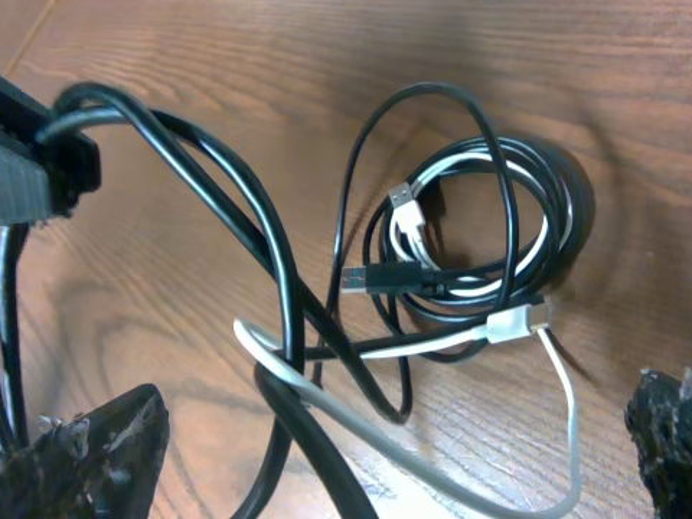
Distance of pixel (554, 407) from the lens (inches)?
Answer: Looks like 7.8in.
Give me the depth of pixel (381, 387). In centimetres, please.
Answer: 24.7cm from the camera.
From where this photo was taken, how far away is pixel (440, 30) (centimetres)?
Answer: 31.2cm.
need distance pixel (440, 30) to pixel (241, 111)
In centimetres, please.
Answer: About 18.0cm.
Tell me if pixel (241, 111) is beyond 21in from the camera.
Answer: no
